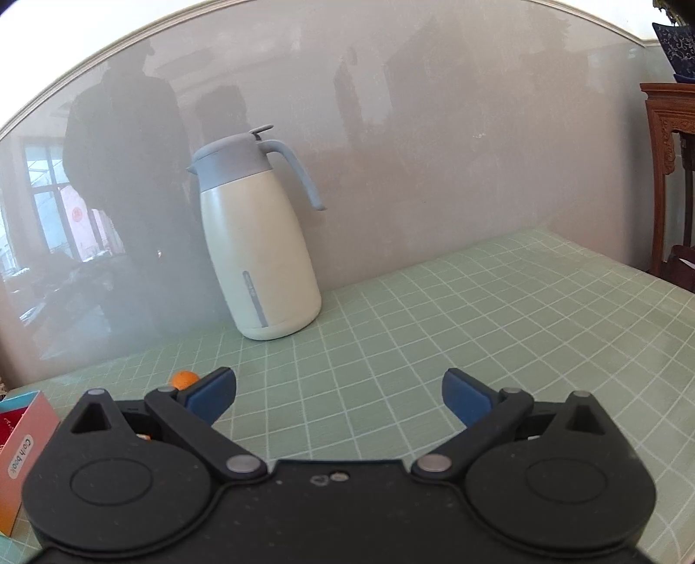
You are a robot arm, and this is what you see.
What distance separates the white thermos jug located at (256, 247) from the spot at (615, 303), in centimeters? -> Best guess: 44.6 centimeters.
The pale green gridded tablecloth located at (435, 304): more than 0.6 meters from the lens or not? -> no
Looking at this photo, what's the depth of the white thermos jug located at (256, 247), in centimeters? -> 38.1 centimeters or so.
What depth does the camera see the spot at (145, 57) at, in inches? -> Approximately 14.1 inches.
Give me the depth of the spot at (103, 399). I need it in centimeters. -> Close to 7.1 centimeters.
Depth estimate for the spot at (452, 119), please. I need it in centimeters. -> Roughly 48.3 centimeters from the viewpoint.
